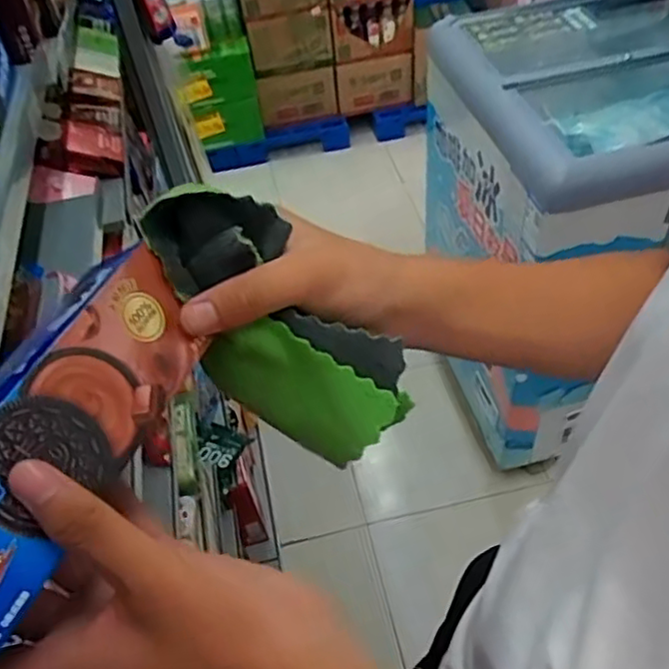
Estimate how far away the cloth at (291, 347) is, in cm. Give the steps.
Edge pixels: (152, 202), (375, 444)
Actual size ≈ 16.6 cm
Size in pixels = √((375 - 152)² + (444 - 202)²) = 329 px
Focal length ≈ 660 px
Distance = focal length · actual size / size in pixels = 660 · 16.6 / 329 = 33.3 cm
